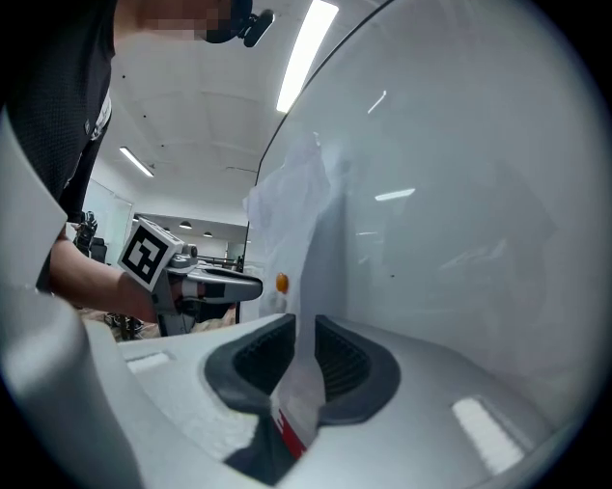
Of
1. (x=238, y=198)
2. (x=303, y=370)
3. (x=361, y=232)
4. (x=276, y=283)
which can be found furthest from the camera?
(x=238, y=198)

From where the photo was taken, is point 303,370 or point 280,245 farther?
point 280,245

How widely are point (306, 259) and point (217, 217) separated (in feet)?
16.101

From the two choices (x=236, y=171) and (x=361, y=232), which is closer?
(x=361, y=232)

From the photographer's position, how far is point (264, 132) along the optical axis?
8.384 ft

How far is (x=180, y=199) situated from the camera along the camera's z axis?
11.995ft

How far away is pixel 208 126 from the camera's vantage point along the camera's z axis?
7.508 feet

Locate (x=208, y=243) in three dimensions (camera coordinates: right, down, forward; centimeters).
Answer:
(-387.8, -3.1, 521.4)

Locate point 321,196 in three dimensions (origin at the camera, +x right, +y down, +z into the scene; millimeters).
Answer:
(17, -53, 154)

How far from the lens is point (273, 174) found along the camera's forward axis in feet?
0.730

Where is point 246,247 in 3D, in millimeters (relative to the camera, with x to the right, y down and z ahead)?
(-262, 13, 617)

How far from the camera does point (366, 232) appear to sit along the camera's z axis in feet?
0.361

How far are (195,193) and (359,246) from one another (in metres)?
5.329

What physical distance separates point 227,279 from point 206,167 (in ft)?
16.054

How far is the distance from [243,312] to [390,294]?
57.8 cm

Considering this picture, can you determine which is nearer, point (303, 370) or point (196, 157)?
point (303, 370)

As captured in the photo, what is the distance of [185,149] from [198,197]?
1.514 metres

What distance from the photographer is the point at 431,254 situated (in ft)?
0.220

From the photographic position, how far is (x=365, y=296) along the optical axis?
0.101 m

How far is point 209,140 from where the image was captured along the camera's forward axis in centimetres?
263.1

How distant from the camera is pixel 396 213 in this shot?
90 millimetres

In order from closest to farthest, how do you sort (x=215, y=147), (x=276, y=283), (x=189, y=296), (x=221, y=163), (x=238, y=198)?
(x=189, y=296)
(x=276, y=283)
(x=215, y=147)
(x=221, y=163)
(x=238, y=198)

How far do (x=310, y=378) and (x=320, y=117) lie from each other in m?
0.381
